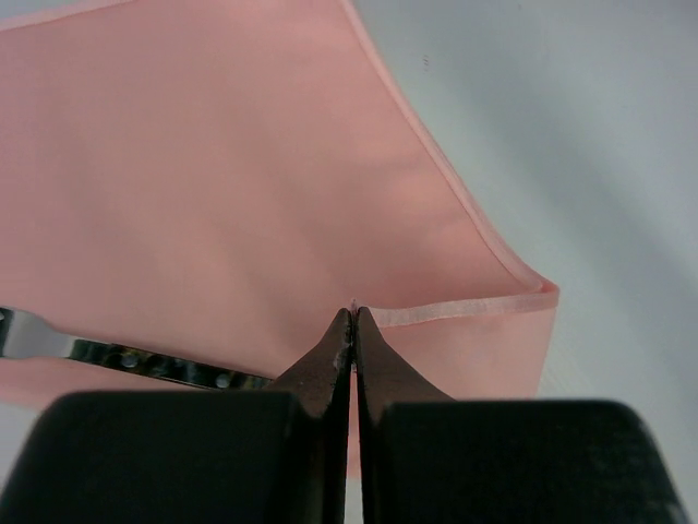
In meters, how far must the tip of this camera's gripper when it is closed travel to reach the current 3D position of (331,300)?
0.10

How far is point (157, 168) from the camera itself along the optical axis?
24.7 centimetres

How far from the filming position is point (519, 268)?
27.4 cm

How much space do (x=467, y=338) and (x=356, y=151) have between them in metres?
0.14

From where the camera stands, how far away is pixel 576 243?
0.942 ft

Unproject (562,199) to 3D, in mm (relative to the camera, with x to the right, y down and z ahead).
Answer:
(144, -45, 295)

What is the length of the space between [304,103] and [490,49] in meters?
0.15

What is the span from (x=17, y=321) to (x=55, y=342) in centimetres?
2.1

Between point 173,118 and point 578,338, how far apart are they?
28.5 cm

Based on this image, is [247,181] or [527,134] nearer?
[247,181]

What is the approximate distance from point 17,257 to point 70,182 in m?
0.05

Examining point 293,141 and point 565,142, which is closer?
point 293,141

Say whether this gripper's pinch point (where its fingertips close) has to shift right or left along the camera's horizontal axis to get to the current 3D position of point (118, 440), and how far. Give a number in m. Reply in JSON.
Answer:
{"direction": "left", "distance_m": 0.017}

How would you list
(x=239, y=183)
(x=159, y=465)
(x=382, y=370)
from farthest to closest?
(x=239, y=183) → (x=382, y=370) → (x=159, y=465)

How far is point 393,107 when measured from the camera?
0.29 meters

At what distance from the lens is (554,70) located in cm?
32.6

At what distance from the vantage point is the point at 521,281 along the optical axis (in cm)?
27.1

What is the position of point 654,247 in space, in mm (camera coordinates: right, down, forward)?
(212, -12, 299)

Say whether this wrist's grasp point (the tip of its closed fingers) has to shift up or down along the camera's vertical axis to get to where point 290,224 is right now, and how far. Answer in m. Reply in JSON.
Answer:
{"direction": "up", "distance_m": 0.042}

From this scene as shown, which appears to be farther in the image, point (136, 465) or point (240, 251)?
point (240, 251)

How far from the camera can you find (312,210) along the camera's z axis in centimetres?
25.7

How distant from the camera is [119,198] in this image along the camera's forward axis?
0.24 meters

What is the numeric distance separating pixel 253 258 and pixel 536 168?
0.663ft

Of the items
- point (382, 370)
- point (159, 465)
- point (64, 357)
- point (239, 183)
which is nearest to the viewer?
point (159, 465)

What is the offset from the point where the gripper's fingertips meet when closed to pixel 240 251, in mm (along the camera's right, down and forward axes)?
(-63, -26, 93)

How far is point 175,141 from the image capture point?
0.25 meters

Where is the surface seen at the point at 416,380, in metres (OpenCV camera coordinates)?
(0.013, 0.024, 0.088)
